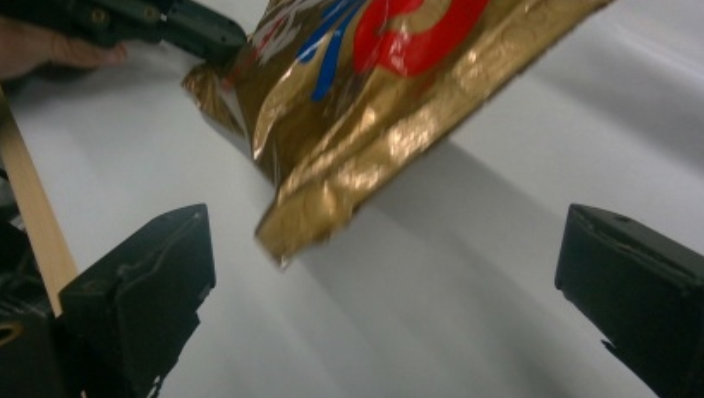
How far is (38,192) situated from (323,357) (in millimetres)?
203

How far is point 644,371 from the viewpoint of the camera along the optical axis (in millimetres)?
68

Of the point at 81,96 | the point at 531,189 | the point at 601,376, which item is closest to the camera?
the point at 601,376

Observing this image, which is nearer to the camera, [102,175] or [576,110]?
[576,110]

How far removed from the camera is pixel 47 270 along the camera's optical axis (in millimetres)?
194

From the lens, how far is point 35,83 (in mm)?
265

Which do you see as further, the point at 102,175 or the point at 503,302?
the point at 102,175

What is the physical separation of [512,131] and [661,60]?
66 millimetres

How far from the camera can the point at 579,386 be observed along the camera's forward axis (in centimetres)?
11.7

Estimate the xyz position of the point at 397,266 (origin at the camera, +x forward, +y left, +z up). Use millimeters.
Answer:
(147, -18, -27)

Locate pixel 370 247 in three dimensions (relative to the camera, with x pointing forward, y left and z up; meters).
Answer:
(0.153, -0.007, -0.020)

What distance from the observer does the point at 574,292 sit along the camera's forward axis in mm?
85

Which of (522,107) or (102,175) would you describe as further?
(102,175)

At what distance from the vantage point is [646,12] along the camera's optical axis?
163mm

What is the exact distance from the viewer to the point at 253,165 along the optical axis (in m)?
0.186

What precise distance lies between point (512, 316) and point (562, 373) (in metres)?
0.022

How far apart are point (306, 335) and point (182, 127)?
138 mm

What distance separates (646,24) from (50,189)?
0.318 m

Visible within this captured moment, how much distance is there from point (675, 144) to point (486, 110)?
2.73 inches

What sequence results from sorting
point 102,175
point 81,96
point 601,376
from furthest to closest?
point 81,96, point 102,175, point 601,376

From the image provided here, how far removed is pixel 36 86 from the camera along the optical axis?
0.263 meters

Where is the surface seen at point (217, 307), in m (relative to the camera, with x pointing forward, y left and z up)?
(0.160, 0.058, -0.047)

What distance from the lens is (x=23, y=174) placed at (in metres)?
0.230
